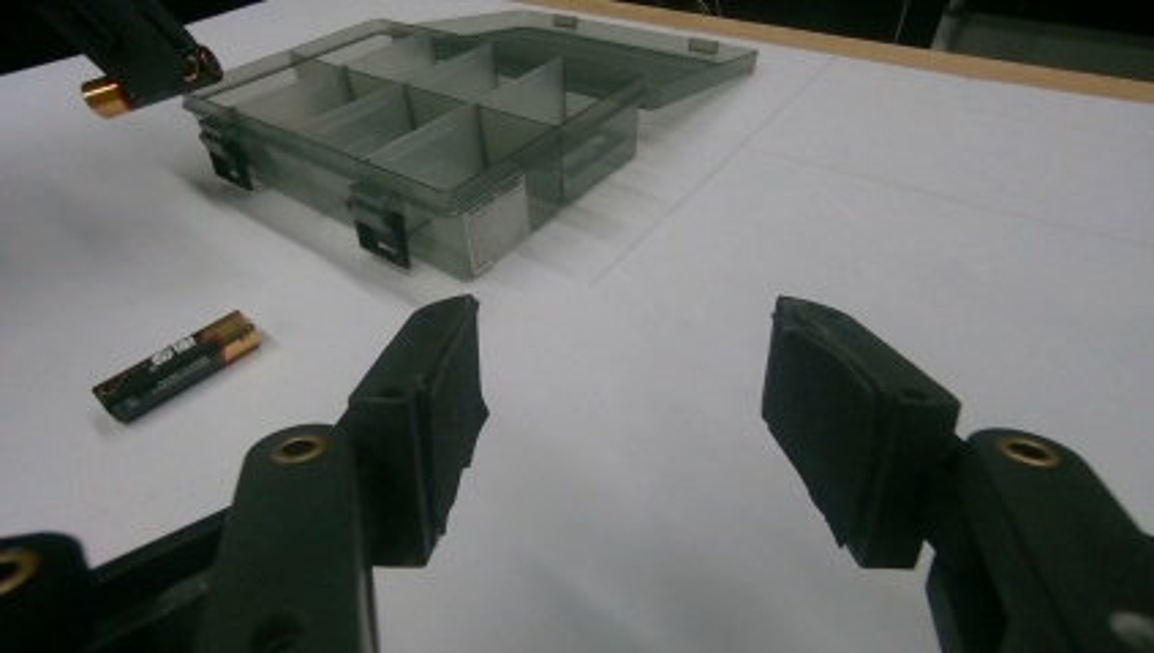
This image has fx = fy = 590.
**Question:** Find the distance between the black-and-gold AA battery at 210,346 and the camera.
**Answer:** The depth is 19.8 cm.

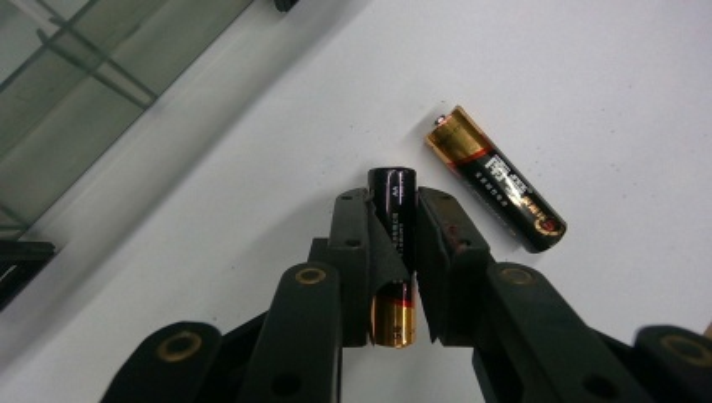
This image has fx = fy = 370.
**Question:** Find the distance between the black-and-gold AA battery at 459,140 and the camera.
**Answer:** The depth is 10.2 cm.

